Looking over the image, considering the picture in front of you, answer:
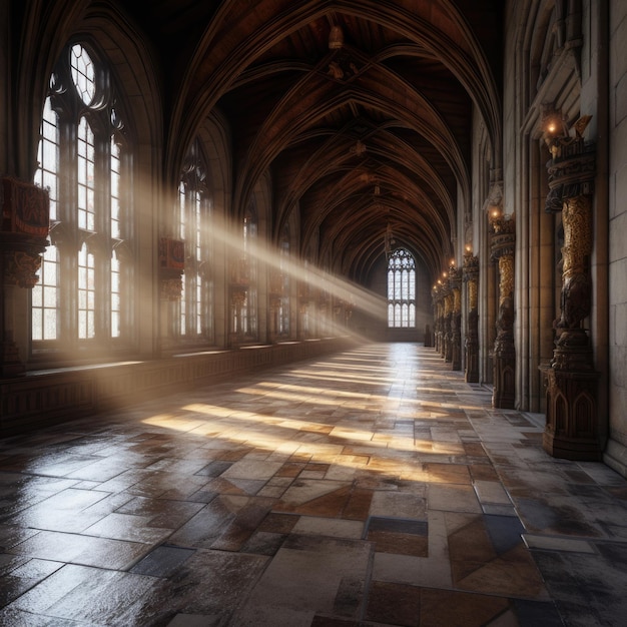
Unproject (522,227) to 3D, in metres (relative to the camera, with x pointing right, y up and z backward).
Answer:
(3.38, 1.38, -8.09)

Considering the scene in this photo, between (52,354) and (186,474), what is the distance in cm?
508

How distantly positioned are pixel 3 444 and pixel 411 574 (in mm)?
5297

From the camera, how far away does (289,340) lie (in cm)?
2366

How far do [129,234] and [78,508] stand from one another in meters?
8.16

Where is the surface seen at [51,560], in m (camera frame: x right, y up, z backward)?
(-1.55, -1.46, -2.96)

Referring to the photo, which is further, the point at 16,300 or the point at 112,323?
the point at 112,323

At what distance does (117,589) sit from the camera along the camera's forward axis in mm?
2633

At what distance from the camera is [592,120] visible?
5309 mm

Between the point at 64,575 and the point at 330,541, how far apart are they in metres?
1.56

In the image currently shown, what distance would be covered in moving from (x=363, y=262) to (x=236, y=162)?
28270 mm

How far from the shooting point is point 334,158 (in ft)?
68.7

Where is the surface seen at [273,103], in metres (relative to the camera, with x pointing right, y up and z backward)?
(-1.22, 6.48, -15.45)

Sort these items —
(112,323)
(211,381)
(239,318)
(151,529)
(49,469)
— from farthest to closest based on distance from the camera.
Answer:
1. (239,318)
2. (211,381)
3. (112,323)
4. (49,469)
5. (151,529)

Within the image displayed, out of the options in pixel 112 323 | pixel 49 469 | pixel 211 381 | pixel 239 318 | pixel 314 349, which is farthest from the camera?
pixel 314 349

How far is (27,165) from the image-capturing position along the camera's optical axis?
23.1 feet

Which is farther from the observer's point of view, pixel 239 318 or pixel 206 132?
pixel 239 318

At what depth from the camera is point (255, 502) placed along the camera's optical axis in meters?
3.95

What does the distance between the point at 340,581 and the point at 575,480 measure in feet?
9.28

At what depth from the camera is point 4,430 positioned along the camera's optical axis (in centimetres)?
633

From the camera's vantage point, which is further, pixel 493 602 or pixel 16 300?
pixel 16 300

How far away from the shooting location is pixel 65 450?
564 cm

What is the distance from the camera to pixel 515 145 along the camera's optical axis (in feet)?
28.9
